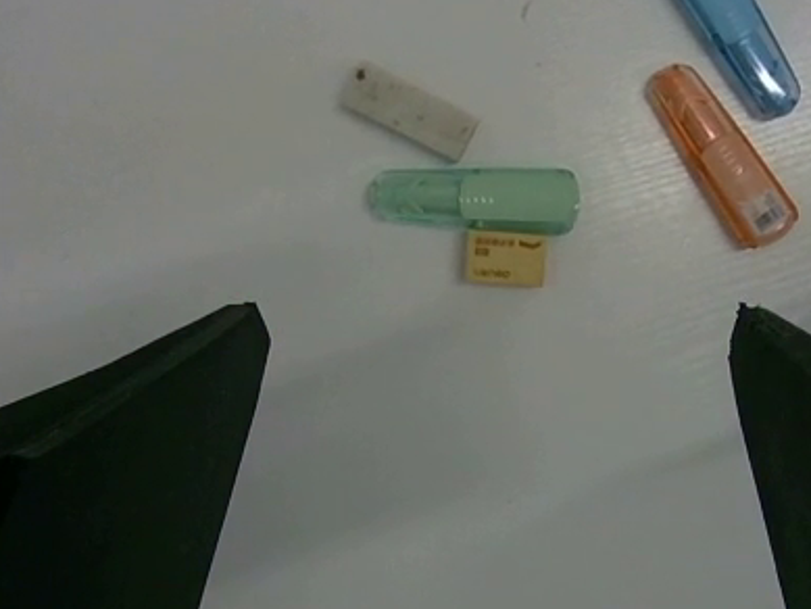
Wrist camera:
Q: Would a robot be mistaken if it reported that the orange marker at pixel (x=749, y=199) appears left of the green marker at pixel (x=534, y=201) in the camera image?
Options: no | yes
A: yes
Q: In image pixels, stepping by dx = x of the orange marker at pixel (x=749, y=199) minus x of the green marker at pixel (x=534, y=201) moves you which way, left or right?
Options: left | right
A: right
